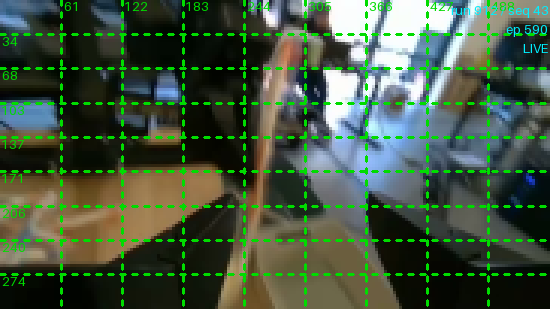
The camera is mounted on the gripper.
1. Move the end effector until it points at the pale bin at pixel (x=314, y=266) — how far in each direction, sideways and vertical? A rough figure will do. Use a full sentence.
Aiming the tool tip at the pale bin at pixel (x=314, y=266) without moving forward requires 0.04 meters right and 0.26 meters down.
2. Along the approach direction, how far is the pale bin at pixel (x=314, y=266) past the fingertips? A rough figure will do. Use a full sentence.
Moving straight along its axis, the tool tip reaches the level of the pale bin at pixel (x=314, y=266) after 0.25 meters.
